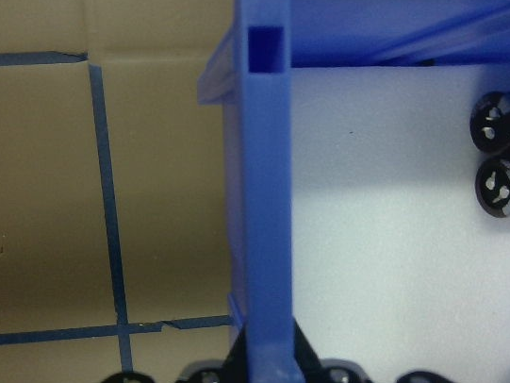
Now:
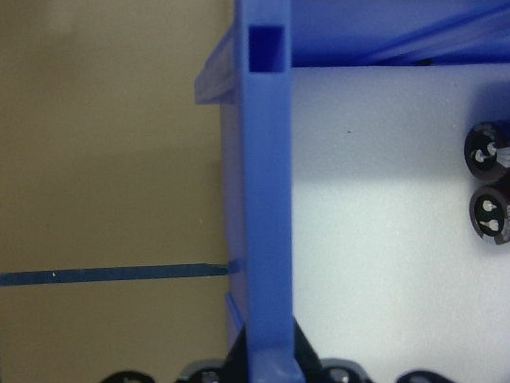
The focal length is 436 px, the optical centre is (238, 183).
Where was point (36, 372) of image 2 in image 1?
out of view
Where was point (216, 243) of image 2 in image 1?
[66, 34]
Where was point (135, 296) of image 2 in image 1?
out of view
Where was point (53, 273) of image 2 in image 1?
out of view
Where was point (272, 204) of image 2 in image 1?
moved
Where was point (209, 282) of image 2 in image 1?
[62, 71]
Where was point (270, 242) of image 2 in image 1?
moved
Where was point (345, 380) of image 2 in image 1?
on the gripper
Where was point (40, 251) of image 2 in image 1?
out of view
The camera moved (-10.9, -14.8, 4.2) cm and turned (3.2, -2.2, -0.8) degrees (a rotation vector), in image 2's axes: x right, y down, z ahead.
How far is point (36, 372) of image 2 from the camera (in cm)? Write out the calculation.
In image 1: out of view, so can't triangulate
Depth ≈ 32.8 cm
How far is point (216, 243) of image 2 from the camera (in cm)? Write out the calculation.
In image 1: (66, 34)
Lens distortion: small
Corrected for the turn = (66, 34) rotated by (-3.2, 2.2, 0.8) degrees = (90, 60)
Parallax in y = 60 − 243 = -183 px
Pixels from centre = 60 − 183 = -123 px
Depth = (focal length × move down − pixels from centre × move ahead) / parallax = (436 × (-14.8) − (-123) × 4.2) / (-183) = (-6452.8 − (-516.6)) / (-183) = -5936.2 / (-183) = 32.4 cm
